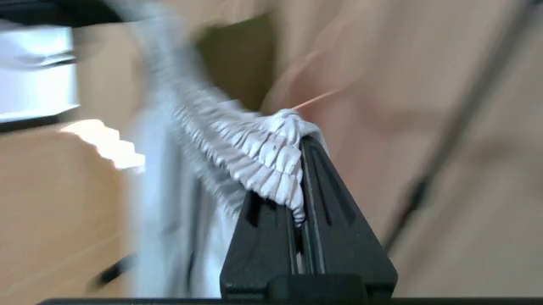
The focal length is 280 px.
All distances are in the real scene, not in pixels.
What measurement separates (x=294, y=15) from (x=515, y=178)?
0.59 m

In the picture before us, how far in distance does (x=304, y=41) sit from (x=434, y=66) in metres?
0.29

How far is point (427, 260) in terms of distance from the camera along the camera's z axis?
70.3 centimetres

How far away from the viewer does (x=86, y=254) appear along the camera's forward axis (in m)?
1.00

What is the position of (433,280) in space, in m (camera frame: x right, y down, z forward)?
(0.425, 0.331, 0.711)

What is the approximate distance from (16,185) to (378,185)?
4.884 feet

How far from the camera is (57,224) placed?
3.536ft

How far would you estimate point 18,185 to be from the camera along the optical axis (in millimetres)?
1199

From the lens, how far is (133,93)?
110.9 cm

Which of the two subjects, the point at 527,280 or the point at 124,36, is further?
the point at 124,36

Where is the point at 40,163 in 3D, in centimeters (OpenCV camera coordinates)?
(-113.4, 5.2, 133.0)

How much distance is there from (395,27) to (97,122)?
1306mm

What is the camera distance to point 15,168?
1278mm

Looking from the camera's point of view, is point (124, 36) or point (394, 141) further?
point (124, 36)

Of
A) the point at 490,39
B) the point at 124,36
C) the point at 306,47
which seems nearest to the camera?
the point at 490,39

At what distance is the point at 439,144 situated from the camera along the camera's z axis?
59.9cm

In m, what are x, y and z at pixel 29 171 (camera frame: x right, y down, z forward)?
(-1.143, 0.086, 1.278)

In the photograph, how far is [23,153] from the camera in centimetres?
136.3

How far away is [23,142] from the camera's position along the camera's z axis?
142.9 centimetres

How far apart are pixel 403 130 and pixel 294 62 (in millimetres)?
310

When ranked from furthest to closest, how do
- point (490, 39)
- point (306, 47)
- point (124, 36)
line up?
point (124, 36) > point (306, 47) > point (490, 39)

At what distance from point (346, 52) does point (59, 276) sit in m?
1.16
